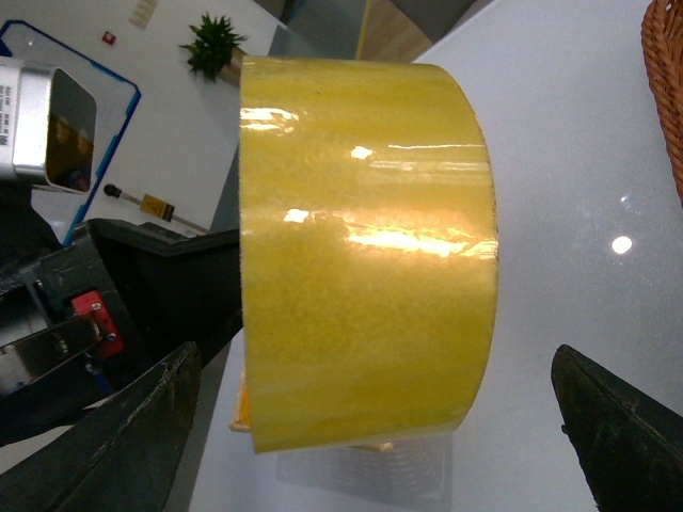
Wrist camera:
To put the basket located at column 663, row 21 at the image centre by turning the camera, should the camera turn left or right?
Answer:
right
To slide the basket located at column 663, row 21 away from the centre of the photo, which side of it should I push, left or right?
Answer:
left
